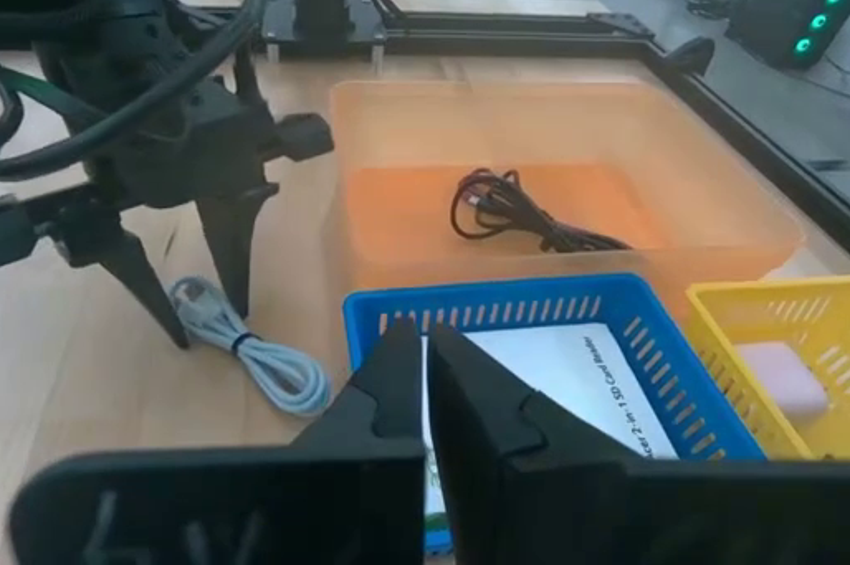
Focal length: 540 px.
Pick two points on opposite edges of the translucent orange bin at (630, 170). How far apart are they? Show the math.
Physical span ~ 28.0 cm
Edge pixels: (339, 184), (774, 201)
Apparent span = sqrt((774 - 339)**2 + (201 - 184)**2) = 435 px
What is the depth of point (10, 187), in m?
0.369
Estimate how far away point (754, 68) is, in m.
2.944
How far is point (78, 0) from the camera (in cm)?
20.4
